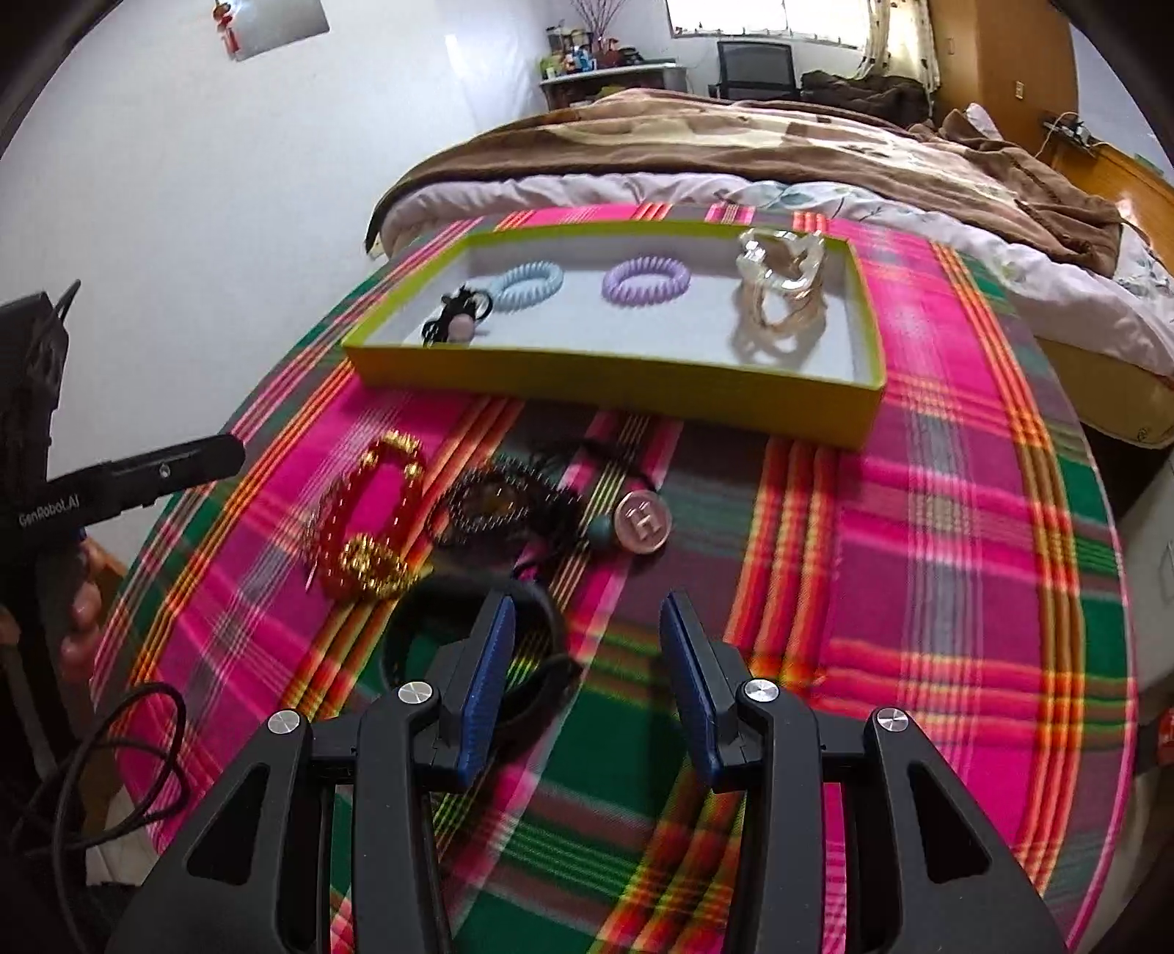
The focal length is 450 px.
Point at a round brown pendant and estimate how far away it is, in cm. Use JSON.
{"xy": [642, 514], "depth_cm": 14.8}
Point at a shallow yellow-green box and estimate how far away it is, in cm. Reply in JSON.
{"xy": [837, 392], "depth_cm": 13.9}
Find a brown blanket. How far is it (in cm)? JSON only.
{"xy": [585, 144], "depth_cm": 73.9}
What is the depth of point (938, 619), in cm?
11.2
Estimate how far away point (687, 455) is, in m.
0.174
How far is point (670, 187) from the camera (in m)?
0.551
